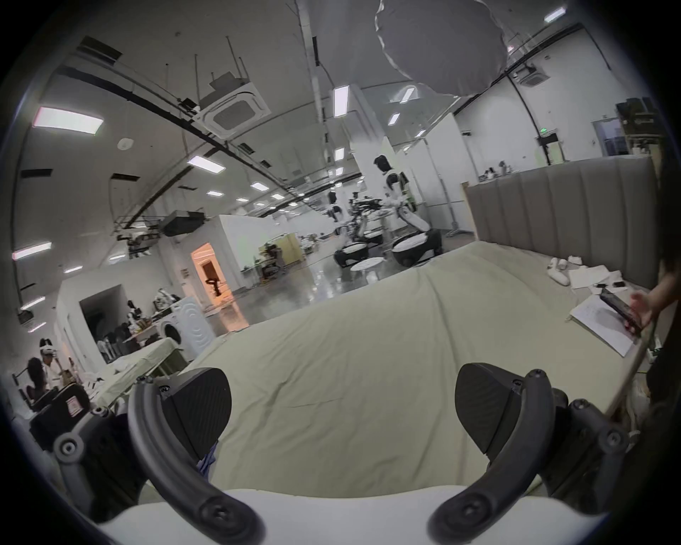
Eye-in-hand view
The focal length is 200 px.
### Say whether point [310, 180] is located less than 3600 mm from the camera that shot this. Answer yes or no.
No.

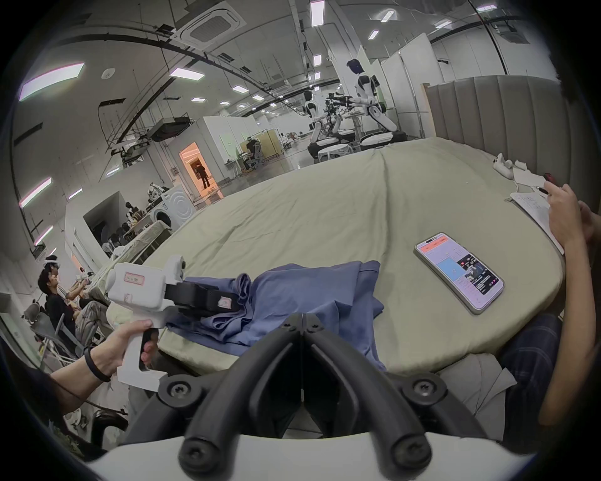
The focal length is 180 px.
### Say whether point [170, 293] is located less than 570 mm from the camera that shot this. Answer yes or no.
Yes.

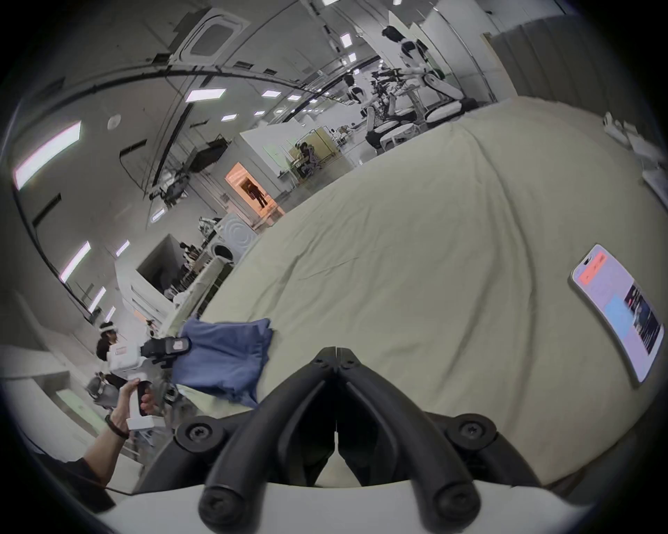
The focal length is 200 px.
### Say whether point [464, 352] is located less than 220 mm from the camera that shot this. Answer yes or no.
Yes.

